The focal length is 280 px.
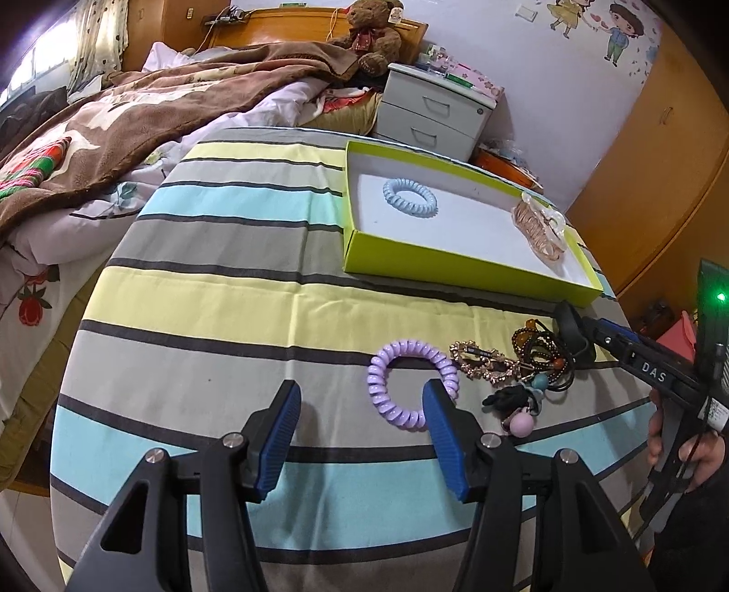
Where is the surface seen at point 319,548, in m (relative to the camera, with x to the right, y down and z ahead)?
(-0.018, 0.106, 0.092)

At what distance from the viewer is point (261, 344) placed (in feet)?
0.466

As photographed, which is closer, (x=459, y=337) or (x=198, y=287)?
(x=198, y=287)

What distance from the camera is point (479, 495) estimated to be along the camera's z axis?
0.063 metres

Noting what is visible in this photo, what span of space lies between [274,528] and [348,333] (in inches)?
4.38

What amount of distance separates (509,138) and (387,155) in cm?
128.0

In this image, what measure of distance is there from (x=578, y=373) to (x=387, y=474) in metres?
0.193

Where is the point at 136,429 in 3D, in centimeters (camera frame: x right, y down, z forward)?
(-11.3, 5.8, 9.8)

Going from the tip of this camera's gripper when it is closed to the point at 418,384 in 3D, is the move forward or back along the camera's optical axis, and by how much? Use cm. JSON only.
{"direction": "forward", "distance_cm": 2.1}

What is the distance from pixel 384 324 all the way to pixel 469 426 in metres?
0.091

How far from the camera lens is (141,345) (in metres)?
0.122

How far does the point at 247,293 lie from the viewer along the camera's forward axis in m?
0.157

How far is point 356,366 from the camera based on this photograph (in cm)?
14.8

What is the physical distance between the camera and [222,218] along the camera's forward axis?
186mm

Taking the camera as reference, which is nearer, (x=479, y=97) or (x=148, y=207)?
(x=148, y=207)

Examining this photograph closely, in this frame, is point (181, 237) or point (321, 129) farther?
point (321, 129)

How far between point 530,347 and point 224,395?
19.9 cm

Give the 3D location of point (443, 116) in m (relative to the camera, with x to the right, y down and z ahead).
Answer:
(0.292, -0.697, 0.784)

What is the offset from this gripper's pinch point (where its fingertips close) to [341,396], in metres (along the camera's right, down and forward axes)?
(-0.010, 0.007, 0.007)

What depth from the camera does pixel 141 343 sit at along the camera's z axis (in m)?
0.122

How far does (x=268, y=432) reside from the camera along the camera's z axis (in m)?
0.082

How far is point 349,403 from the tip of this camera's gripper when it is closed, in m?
0.013

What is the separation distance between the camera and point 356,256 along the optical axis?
0.170 m

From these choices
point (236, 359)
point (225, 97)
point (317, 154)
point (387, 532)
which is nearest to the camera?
point (387, 532)

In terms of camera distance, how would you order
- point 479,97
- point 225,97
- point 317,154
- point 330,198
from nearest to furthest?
point 330,198, point 317,154, point 225,97, point 479,97

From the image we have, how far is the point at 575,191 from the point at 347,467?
5.392ft

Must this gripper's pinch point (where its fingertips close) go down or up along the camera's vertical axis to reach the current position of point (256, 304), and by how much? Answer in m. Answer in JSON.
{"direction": "up", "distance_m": 0.040}
